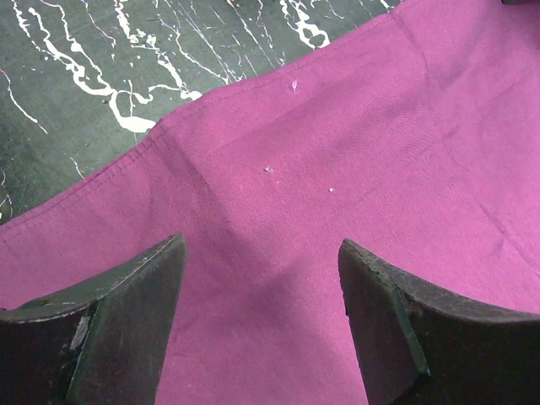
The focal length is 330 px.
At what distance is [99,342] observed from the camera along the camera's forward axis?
7.6cm

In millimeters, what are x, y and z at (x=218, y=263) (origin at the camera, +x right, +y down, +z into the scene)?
(-32, 42, 234)

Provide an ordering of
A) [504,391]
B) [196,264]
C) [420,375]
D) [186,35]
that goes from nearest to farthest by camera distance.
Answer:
[504,391] < [420,375] < [196,264] < [186,35]

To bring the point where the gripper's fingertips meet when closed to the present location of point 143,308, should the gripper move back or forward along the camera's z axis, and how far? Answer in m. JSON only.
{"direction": "back", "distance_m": 0.047}

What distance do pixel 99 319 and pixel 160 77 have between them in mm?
218

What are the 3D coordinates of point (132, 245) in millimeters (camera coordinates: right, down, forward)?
(-91, 28, 227)

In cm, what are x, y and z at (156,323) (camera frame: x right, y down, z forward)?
(-3.7, 4.1, 11.4)

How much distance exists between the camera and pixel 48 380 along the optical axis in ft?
0.200

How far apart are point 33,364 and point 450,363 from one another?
7.4 centimetres

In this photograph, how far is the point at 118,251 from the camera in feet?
0.734

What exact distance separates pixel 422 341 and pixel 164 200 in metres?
0.197

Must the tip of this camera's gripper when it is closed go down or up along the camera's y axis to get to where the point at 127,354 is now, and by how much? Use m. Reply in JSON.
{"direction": "down", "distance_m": 0.023}

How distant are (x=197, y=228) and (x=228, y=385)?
0.363 ft

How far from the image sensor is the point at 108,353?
0.261ft

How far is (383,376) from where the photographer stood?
0.308ft

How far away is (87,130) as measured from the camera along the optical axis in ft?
0.759

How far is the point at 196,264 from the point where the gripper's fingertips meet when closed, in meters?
0.099

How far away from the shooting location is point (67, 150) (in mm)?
226

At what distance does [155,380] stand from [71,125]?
19.0cm

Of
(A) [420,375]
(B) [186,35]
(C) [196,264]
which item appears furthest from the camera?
(B) [186,35]

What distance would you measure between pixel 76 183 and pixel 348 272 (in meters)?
0.190

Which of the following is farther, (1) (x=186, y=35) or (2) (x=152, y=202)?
(1) (x=186, y=35)

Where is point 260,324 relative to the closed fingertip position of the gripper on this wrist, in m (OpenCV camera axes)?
(-0.001, 0.067, 0.089)

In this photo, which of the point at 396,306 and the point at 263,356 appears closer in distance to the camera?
the point at 396,306

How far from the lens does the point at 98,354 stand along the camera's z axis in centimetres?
7.5

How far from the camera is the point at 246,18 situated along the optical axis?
0.277 m
